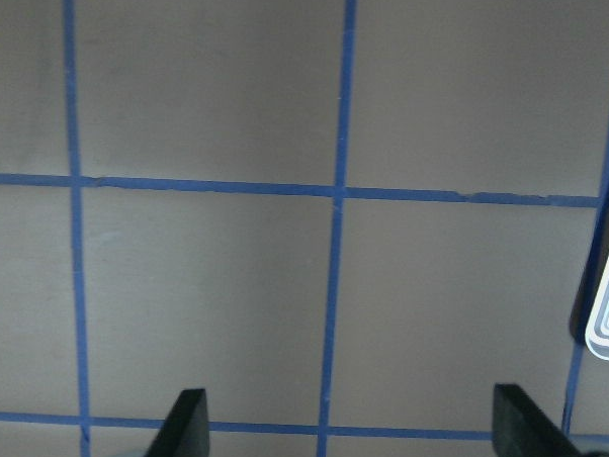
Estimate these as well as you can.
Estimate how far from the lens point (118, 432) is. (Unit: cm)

approx. 47.7cm

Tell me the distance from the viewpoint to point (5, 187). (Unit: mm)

approx. 430mm

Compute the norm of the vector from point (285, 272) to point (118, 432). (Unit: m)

approx. 0.239m

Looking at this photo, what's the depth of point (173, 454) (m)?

approx. 0.111m

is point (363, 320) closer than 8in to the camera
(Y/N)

N

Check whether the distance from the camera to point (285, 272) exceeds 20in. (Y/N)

N

